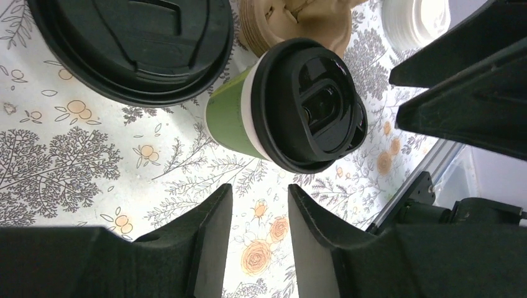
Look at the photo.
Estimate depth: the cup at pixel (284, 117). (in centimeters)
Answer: Approx. 15.1 cm.
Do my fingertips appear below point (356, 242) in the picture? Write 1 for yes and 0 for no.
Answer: 0.
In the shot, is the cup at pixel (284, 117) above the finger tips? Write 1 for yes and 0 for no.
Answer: 1.
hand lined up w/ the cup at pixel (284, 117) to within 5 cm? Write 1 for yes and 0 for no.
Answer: 1
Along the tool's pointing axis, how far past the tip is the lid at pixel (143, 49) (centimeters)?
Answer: Approx. 2.2 cm.
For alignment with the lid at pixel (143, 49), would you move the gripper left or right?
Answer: Left.
